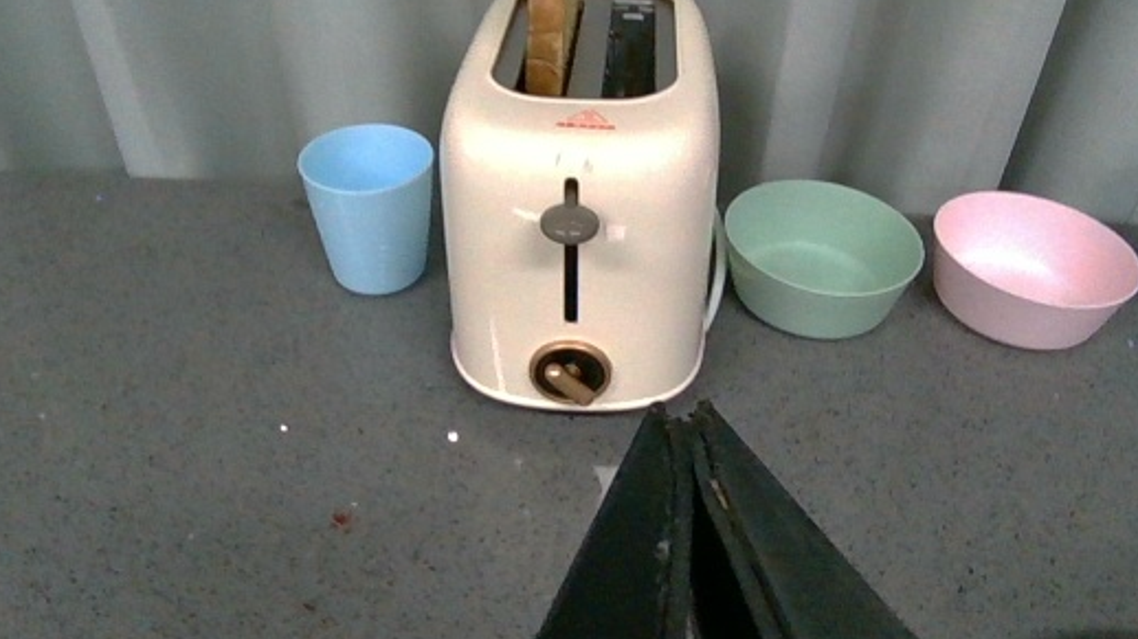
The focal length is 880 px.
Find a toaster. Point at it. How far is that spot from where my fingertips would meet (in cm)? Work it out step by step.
Where the fingertips would meet: at (664, 433), depth ≈ 10.2 cm
Toaster: at (585, 273), depth ≈ 39.0 cm
Forward = object depth − fingertip depth = 39.0 − 10.2 = 28.8 cm
Right of the fingertips ≈ -1.0 cm
Down from the fingertips ≈ -1.0 cm
Total distance = √(forward² + right² + down²) = √(28.8² + (-1.0)² + (-1.0)²) = 28.8 cm
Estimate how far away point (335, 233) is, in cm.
50.8
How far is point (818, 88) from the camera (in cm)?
59.1
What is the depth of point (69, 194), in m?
0.626
